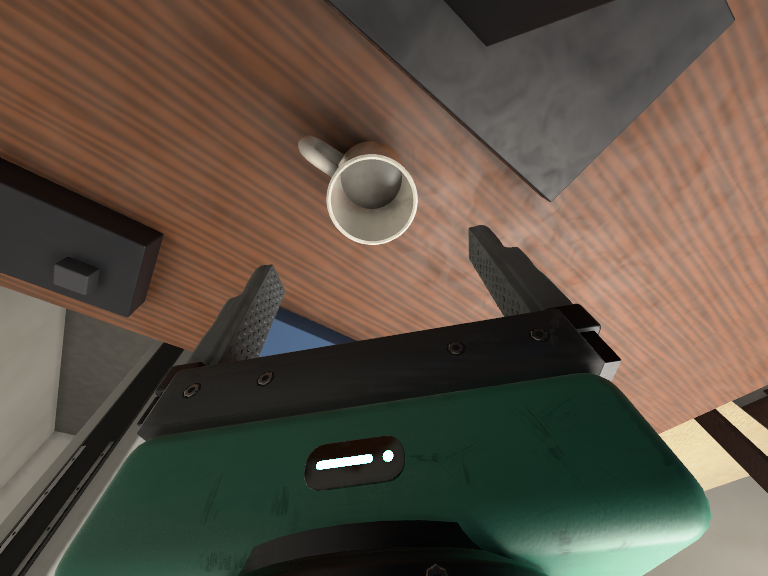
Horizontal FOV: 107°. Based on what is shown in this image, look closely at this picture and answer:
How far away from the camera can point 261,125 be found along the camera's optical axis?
274 millimetres

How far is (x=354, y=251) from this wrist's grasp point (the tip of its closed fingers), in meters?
0.197

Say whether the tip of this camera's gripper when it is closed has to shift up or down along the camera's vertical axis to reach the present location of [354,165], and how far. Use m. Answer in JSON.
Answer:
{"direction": "up", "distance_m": 0.111}

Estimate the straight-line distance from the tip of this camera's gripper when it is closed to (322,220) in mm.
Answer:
191

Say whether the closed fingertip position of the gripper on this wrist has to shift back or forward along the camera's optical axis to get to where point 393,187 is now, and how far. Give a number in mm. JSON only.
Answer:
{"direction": "forward", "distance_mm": 144}

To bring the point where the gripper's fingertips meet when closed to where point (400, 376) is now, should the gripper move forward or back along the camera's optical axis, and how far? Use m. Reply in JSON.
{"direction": "back", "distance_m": 0.096}

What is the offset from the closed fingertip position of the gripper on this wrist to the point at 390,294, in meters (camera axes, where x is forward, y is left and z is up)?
(0.234, -0.016, -0.025)

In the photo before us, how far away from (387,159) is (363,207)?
0.105 meters

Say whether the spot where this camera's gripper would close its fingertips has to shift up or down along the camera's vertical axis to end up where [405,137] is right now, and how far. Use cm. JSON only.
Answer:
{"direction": "up", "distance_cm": 13.6}

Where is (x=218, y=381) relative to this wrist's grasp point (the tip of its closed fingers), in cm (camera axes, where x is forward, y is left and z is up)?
(-8.7, 3.8, -4.1)

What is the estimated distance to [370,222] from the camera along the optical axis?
0.952 ft

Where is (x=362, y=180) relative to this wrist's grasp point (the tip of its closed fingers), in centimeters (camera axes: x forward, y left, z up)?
(13.8, 1.6, 9.9)

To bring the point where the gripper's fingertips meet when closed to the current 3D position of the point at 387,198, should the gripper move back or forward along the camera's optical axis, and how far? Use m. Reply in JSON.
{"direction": "forward", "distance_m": 0.150}

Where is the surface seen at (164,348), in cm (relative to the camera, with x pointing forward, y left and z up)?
(84.1, 65.2, -18.0)

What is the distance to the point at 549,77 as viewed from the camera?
0.245 metres

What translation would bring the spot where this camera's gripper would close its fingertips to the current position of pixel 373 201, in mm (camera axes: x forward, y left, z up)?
(151, 5, 81)

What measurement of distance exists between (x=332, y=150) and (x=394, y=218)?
86mm

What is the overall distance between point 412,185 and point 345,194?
10.4 cm

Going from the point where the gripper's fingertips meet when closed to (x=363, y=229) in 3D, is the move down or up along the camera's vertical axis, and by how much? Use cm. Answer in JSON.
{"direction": "up", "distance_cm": 4.1}

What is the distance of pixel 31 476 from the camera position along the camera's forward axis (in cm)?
164.6
